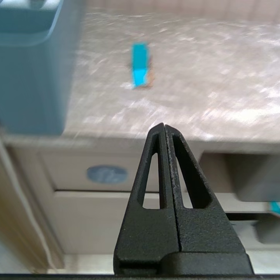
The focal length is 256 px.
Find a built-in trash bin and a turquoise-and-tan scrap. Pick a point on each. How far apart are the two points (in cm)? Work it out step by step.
Built-in trash bin: at (108, 174), depth ≈ 64.1 cm
Turquoise-and-tan scrap: at (140, 70), depth ≈ 57.5 cm
Difference in the image plane ≈ 25.5 cm
Depth difference = 64.1 - 57.5 = 6.6 cm
Straight-line distance = √(difference in the image plane² + depth difference²) = √(25.5² + 6.6²) = 26.3 cm
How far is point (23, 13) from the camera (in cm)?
35.1
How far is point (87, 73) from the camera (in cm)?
55.6
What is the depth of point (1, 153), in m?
0.451
